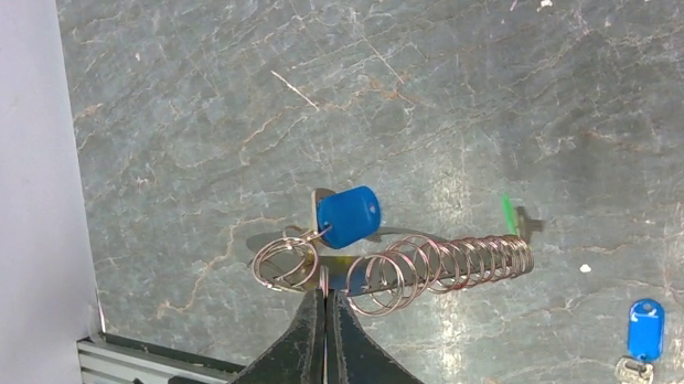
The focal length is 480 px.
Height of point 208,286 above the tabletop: 0 cm
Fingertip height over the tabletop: 29 cm
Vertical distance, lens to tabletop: 41 cm
